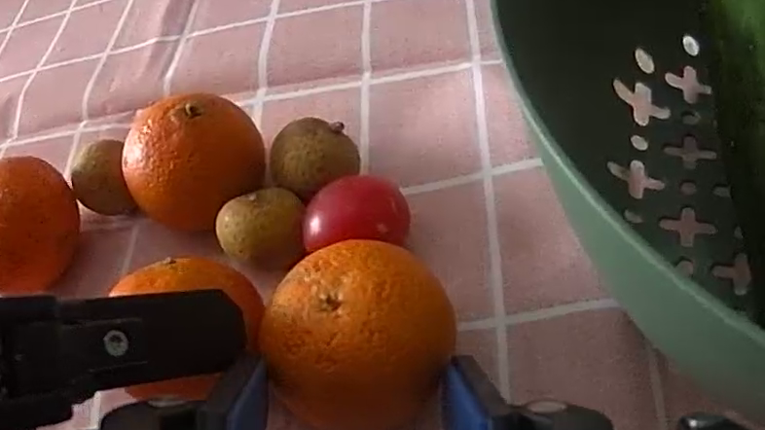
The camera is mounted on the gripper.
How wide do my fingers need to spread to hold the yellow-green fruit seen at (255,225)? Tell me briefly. The yellow-green fruit seen at (255,225): about 2.5 cm.
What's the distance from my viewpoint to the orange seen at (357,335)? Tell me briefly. That's 15.5 cm.
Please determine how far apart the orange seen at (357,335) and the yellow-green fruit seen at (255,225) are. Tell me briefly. Best guess: 5.8 cm.
